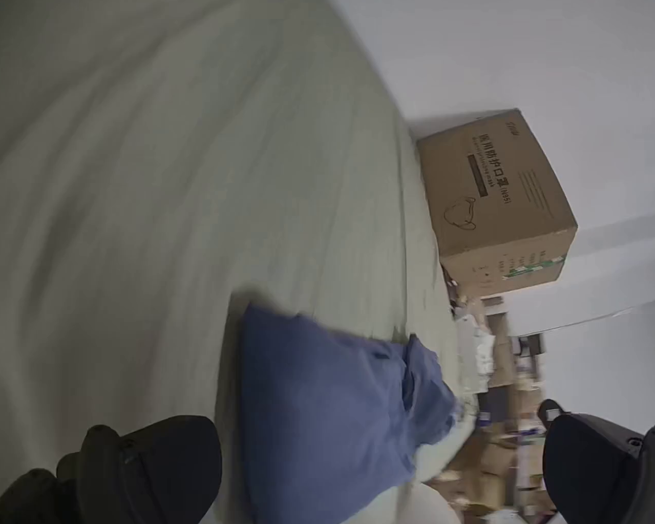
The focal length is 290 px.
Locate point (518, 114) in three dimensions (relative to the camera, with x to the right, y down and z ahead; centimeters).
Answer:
(77.4, -65.4, 95.8)

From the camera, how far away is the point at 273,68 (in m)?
0.28

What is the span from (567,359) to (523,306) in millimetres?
839

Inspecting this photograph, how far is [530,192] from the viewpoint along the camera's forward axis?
82.0 cm

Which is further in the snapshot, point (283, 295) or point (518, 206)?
point (518, 206)

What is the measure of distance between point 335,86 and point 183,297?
0.44 meters

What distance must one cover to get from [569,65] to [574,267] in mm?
2095

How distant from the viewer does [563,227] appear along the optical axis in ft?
2.34

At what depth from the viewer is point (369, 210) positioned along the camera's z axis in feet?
1.38

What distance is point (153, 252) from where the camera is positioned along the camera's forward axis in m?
0.14

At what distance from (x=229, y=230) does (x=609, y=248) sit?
2.85 meters

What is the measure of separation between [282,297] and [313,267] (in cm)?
5.4

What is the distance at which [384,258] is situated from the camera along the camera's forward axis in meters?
0.42

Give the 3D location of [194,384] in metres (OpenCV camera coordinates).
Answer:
(-0.071, 0.060, 0.133)

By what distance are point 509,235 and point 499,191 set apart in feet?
0.61

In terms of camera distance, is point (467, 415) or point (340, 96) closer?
point (340, 96)

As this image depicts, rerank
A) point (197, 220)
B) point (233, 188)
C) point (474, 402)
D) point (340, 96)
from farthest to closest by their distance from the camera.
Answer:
point (474, 402)
point (340, 96)
point (233, 188)
point (197, 220)

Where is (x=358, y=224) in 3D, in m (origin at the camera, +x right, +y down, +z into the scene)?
(0.039, -0.049, 0.371)

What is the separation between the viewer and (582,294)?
236.8cm

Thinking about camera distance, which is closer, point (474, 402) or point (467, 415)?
point (467, 415)

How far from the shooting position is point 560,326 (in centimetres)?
242.2

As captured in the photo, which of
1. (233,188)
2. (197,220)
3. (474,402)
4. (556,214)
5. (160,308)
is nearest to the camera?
(160,308)

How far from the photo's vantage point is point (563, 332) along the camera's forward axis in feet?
8.04
